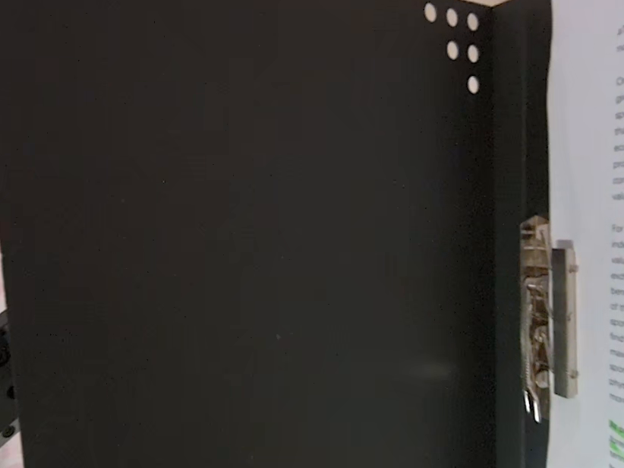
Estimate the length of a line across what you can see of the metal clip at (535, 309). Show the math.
True span ≈ 10.0 cm
Opposite edges: (535, 216), (535, 421)
Span in the image = 421 - 216 = 205 px
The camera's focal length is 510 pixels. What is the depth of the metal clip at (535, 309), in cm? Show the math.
Depth = focal length · true span / span in the image = 510 · 10.0 / 205 = 24.9 cm
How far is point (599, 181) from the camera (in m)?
0.232
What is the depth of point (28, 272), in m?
0.156
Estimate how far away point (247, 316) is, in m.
0.198
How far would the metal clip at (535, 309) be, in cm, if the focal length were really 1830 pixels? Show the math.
Depth = focal length · true span / span in the image = 1830 · 10.0 / 205 = 89.3 cm
